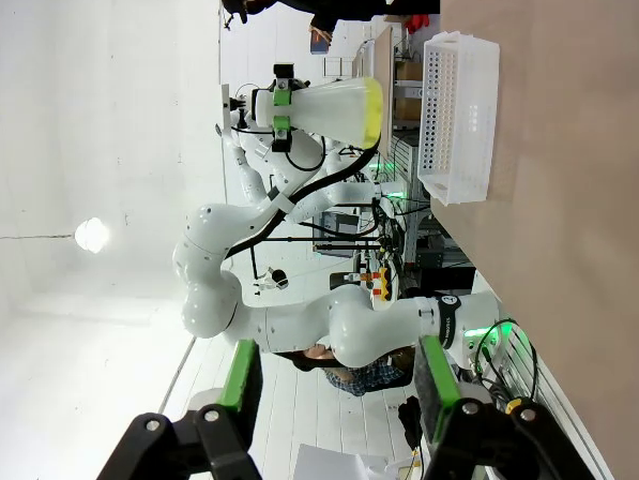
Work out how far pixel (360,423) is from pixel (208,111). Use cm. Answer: 360.9
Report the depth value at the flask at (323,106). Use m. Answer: 0.513
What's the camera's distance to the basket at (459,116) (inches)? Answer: 22.1
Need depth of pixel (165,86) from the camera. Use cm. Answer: 400.3
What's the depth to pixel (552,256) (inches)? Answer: 16.3
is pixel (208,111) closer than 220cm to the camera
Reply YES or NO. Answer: NO
